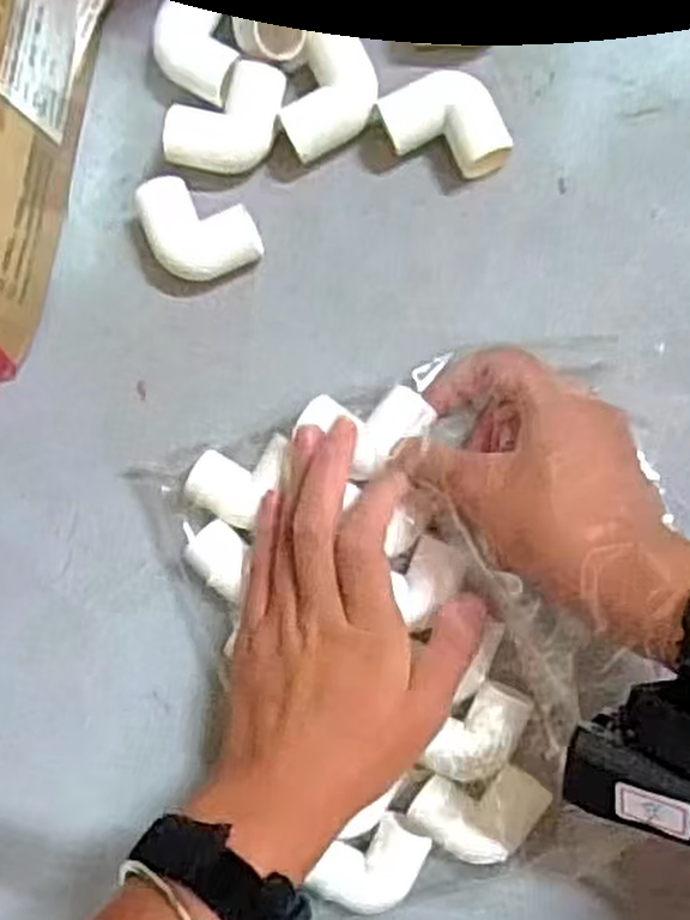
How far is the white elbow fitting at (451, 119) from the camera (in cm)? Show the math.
Opposite edges: (426, 74), (478, 179)
Physical size ≈ 5.0 cm
Size in the image = √((478 - 426)² + (179 - 74)²) = 117 px
Focal length ≈ 950 px
Depth = focal length × physical size / size in the image = 950 × 5.0 / 117 = 40.6 cm
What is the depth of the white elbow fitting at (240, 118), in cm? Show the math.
Opposite edges: (164, 116), (278, 115)
Physical size ≈ 4.9 cm
Size in the image = √((278 - 164)² + (116 - 115)²) = 114 px
Depth = focal length × physical size / size in the image = 950 × 4.9 / 114 = 40.8 cm
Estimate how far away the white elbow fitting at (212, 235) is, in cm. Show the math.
Opposite edges: (141, 229), (258, 230)
Physical size ≈ 5.1 cm
Size in the image = √((258 - 141)² + (230 - 229)²) = 117 px
Depth = focal length × physical size / size in the image = 950 × 5.1 / 117 = 41.4 cm
